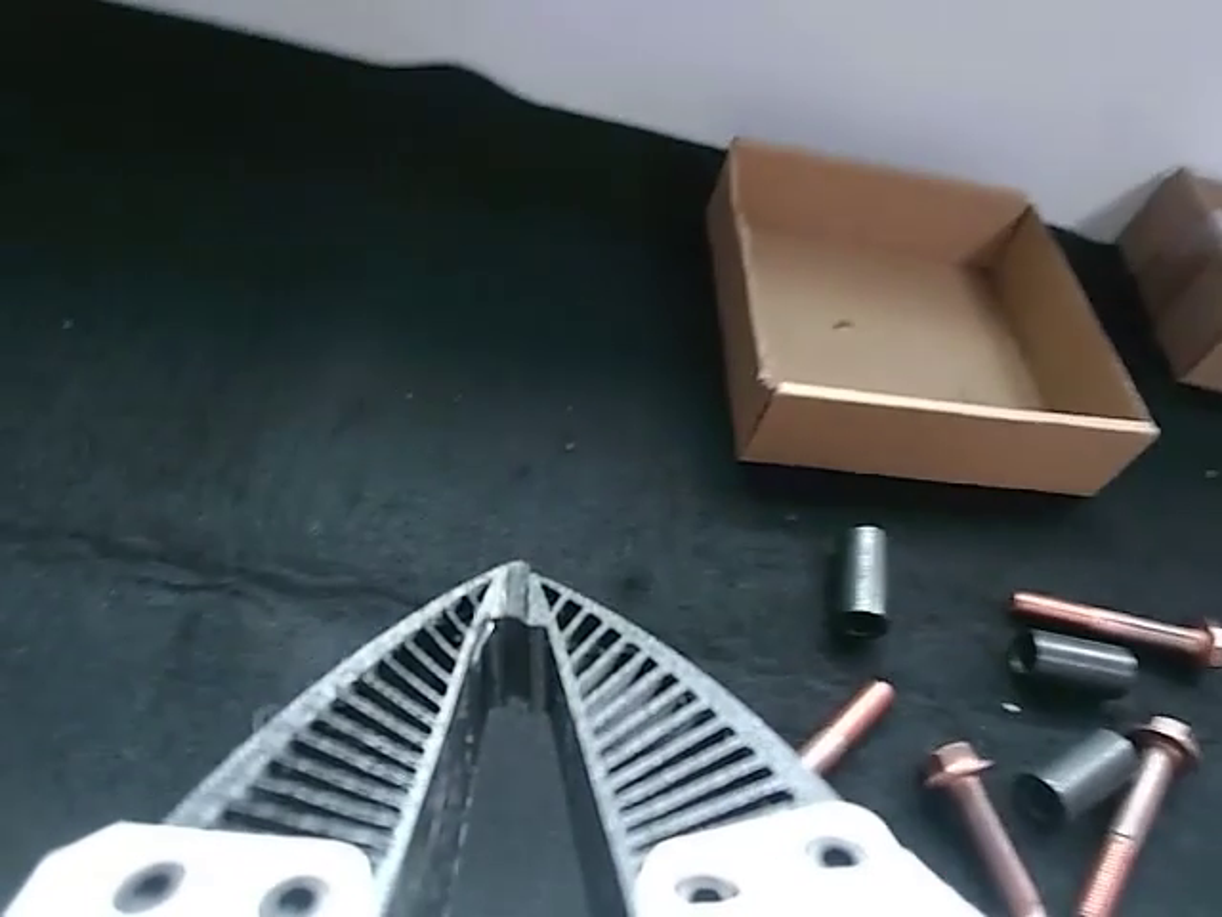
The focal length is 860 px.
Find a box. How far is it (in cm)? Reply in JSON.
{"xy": [934, 432], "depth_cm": 30.4}
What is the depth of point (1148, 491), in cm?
34.2
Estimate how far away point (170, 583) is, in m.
0.229
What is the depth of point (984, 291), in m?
0.401
